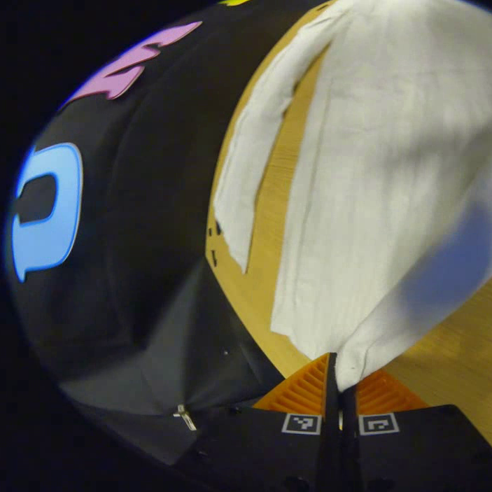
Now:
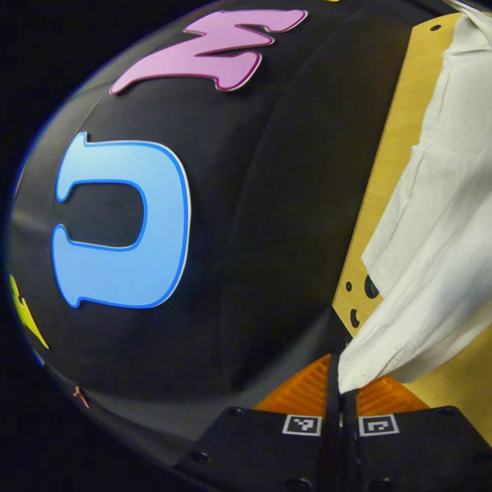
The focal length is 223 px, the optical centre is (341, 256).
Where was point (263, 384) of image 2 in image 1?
[160, 339]
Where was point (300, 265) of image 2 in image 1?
[156, 218]
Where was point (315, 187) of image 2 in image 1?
[161, 154]
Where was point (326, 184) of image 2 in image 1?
[170, 150]
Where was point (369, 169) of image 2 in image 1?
[207, 133]
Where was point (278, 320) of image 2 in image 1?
[149, 270]
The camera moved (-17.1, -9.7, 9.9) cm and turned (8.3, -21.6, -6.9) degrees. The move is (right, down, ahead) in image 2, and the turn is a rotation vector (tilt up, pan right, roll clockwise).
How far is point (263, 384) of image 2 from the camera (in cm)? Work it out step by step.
Same point in image 1: (160, 339)
Lens distortion: too large to triangulate
Depth ≈ 45.9 cm
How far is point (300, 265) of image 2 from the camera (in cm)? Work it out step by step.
Same point in image 1: (156, 218)
Lens distortion: too large to triangulate
Depth ≈ 44.0 cm
